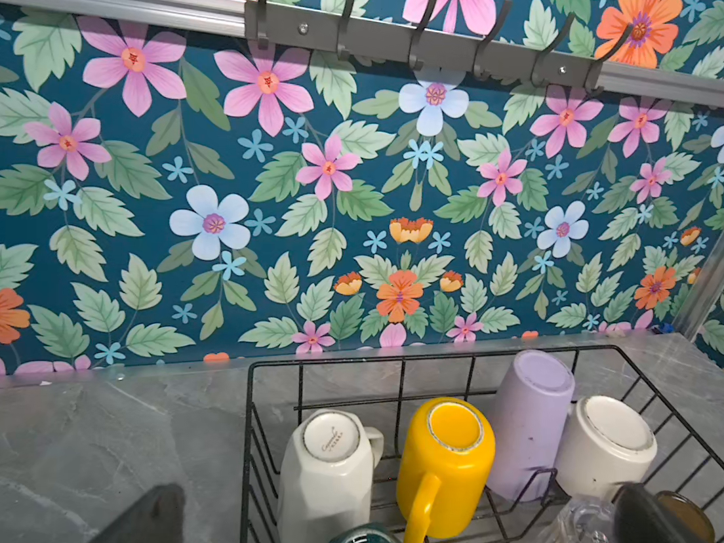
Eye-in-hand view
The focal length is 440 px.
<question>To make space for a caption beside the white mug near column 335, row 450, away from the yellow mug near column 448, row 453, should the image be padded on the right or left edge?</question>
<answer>left</answer>
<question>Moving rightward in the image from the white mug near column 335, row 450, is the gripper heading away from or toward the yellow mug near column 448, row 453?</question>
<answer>toward</answer>
